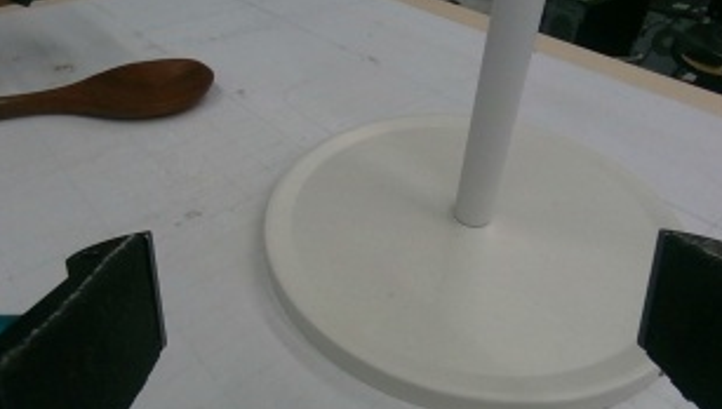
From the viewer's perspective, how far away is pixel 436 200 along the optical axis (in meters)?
0.266

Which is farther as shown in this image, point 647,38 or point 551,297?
point 647,38

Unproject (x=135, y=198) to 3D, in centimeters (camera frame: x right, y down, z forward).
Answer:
(-12.5, -0.3, 27.9)

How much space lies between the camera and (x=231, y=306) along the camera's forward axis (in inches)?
8.64

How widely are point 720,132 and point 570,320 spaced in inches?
9.26

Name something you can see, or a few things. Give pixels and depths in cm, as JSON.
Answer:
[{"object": "spoon", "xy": [57, 95], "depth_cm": 35.2}]

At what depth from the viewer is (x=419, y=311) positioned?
20.7 centimetres

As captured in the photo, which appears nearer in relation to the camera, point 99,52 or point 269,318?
point 269,318

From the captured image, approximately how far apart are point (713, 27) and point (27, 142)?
4.310ft

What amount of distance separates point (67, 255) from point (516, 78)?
0.221 metres

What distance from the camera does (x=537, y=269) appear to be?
0.744ft

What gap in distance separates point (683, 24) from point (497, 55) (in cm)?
165.1

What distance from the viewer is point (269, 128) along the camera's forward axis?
1.125 feet

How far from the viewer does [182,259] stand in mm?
242

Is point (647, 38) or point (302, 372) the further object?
point (647, 38)

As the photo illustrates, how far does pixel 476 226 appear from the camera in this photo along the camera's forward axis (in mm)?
249

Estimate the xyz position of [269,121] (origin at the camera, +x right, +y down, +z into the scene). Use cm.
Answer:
(-6.3, -5.7, 35.1)

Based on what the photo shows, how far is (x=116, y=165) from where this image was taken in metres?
0.304
